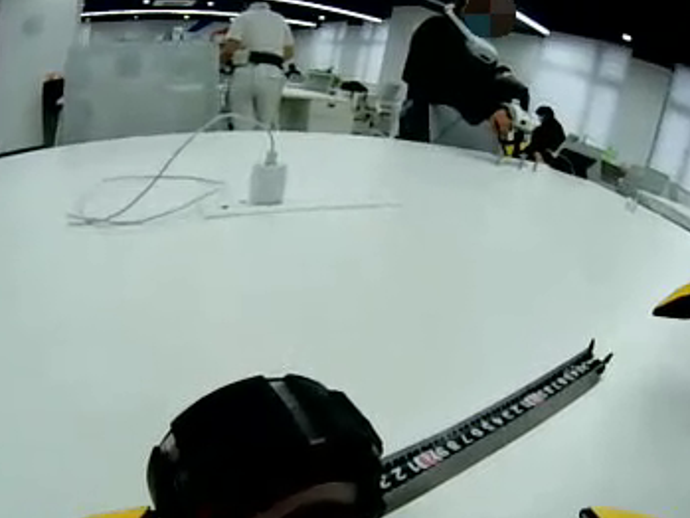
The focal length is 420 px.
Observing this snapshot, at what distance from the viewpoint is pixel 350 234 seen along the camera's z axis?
501 mm

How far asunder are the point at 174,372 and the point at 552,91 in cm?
659.2

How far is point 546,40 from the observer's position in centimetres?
531.7

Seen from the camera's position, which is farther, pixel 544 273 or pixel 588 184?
pixel 588 184

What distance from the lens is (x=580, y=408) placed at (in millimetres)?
263

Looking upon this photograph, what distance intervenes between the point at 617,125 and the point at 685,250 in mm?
4870

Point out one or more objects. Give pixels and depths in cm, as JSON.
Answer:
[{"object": "case", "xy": [267, 481], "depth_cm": 10.3}]

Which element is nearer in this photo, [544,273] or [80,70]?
[544,273]

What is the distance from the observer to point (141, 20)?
5072 millimetres

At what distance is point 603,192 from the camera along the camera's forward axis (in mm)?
1465

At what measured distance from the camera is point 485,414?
23.7cm

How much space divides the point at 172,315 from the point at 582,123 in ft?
20.35

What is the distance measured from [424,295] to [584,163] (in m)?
1.87

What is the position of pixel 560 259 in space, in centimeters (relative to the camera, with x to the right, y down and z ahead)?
(31.8, -0.7, 56.5)

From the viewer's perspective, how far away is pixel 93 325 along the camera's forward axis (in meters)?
0.27

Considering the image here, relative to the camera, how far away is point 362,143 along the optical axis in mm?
1170

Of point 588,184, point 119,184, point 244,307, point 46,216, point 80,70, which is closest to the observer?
point 244,307

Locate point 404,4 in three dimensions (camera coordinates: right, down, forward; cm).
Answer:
(85.2, -423.1, 594.5)
